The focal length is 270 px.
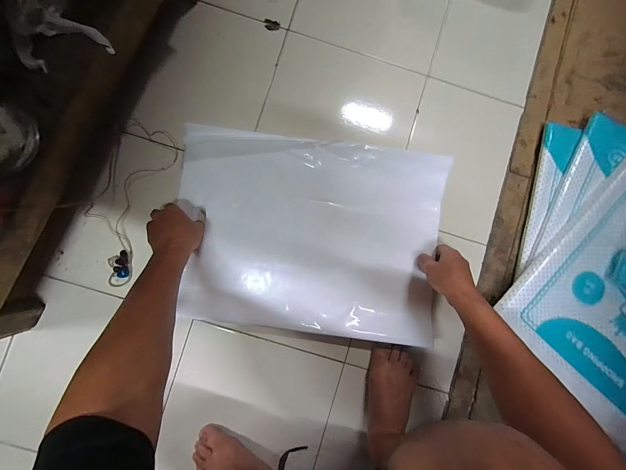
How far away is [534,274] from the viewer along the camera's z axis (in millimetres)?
471

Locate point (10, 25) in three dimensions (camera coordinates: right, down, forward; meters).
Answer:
(-0.391, -0.271, 0.348)

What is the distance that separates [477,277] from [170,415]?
62.4 cm

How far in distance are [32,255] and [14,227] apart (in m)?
0.067

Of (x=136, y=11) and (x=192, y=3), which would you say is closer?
(x=136, y=11)

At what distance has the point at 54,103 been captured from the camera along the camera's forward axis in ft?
1.241

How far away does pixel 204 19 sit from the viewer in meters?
0.530

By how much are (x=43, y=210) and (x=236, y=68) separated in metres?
0.407

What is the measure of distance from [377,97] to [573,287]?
0.499 metres

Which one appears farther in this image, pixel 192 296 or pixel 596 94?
pixel 596 94

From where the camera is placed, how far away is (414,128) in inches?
21.25

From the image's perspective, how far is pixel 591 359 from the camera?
18.28 inches

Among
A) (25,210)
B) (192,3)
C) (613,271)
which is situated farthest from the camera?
(192,3)

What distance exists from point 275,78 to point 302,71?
5.3 cm

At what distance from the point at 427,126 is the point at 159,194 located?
542 millimetres

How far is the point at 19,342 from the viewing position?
1.597 ft

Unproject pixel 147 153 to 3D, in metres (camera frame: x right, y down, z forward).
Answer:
(-0.308, -0.152, 0.499)

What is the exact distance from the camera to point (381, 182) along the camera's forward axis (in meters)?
0.493

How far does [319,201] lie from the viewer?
50.0cm

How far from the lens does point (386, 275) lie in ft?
1.647

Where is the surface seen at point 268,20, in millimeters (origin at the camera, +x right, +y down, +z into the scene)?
(-89, -427, 535)

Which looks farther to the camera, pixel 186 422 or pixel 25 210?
pixel 186 422

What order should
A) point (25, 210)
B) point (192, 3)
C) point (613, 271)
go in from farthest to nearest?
point (192, 3), point (613, 271), point (25, 210)
